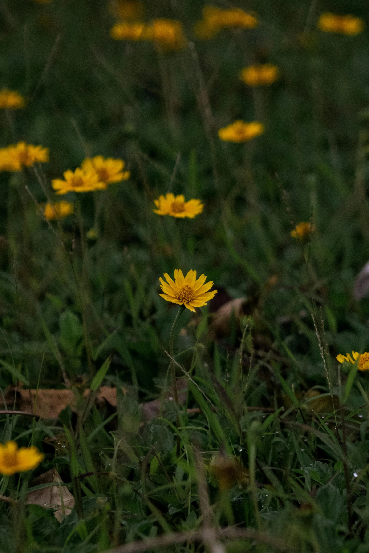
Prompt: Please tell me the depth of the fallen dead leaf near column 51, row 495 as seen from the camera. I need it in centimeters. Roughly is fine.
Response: 36 centimeters

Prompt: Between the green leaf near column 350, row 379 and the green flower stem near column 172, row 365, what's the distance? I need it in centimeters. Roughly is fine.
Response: 8 centimeters

